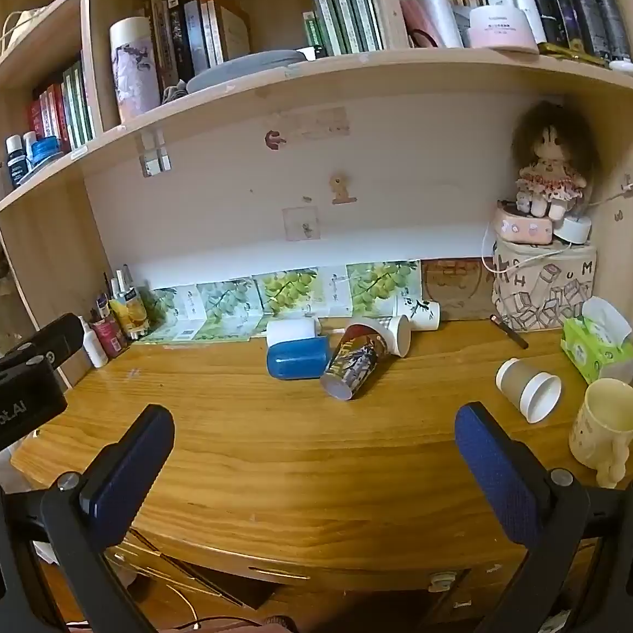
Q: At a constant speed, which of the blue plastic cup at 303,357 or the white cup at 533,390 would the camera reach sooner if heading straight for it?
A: The white cup
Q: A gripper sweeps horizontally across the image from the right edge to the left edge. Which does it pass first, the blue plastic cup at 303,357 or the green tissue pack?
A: The green tissue pack
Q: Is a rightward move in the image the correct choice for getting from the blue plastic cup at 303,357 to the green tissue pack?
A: Yes
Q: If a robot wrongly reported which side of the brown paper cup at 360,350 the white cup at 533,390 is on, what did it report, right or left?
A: Left
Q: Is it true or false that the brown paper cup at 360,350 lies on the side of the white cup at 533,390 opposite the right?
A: True
